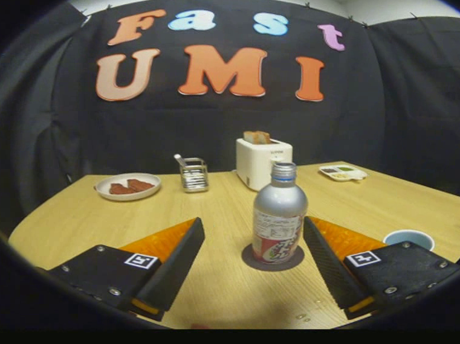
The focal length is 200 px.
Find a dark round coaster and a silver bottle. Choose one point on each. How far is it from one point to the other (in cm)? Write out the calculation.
Dark round coaster: pixel (272, 265), depth ≈ 22.1 cm
Silver bottle: pixel (279, 217), depth ≈ 19.6 cm
Gap in the image plane ≈ 9.4 cm
Depth gap = 22.1 − 19.6 = 2.5 cm
Distance = √(gap in the image plane² + depth gap²) = √(9.4² + 2.5²) = 9.7 cm
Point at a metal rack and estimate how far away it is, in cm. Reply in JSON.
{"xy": [193, 174], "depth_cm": 46.8}
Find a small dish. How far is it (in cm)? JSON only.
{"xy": [343, 172], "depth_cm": 59.1}
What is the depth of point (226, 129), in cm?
65.5
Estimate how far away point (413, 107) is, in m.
0.598
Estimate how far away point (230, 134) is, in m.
0.662
